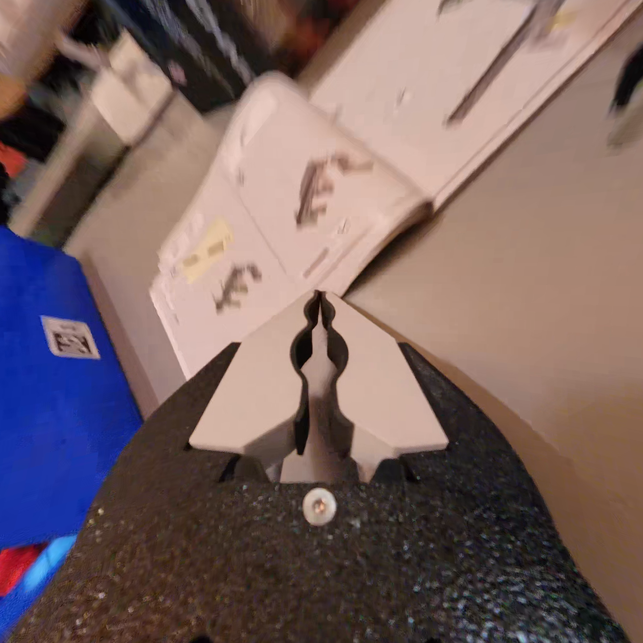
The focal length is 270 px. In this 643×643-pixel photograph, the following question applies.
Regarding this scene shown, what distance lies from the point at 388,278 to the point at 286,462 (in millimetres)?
116

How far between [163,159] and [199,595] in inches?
12.97

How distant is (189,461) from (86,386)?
0.192 metres

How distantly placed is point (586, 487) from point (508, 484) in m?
0.075

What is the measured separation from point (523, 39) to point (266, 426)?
0.698 ft

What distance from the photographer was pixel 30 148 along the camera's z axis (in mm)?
513

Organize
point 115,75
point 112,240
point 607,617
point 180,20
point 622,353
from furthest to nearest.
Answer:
point 115,75 → point 112,240 → point 180,20 → point 622,353 → point 607,617

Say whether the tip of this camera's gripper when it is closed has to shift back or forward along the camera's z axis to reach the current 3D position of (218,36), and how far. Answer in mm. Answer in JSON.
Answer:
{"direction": "forward", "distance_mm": 19}

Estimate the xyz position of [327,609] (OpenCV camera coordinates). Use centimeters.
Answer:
(0.1, 4.2, 3.9)

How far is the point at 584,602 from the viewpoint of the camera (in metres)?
0.042

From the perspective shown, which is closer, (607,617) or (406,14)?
(607,617)

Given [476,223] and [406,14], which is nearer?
[476,223]

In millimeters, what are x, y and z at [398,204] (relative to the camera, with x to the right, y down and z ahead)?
(36, -56, 128)

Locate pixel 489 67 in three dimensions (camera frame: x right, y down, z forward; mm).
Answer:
(86, -131, 139)

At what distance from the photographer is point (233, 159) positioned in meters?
0.190

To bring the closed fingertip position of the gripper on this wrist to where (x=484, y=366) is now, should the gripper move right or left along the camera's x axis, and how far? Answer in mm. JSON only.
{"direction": "right", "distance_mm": 71}

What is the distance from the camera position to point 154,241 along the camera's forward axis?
9.64 inches

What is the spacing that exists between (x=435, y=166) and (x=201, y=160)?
7.85 inches

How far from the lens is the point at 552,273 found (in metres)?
0.114

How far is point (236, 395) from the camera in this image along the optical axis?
77 millimetres

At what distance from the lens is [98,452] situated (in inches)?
6.59

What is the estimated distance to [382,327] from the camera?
14.1 cm

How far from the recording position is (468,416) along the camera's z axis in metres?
0.071

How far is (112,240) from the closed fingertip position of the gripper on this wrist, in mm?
259

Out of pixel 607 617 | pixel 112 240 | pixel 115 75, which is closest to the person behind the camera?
pixel 607 617

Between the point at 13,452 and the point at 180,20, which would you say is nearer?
the point at 13,452

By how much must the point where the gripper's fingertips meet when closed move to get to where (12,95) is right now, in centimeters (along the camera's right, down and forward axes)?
(-23.0, -15.4, 4.9)
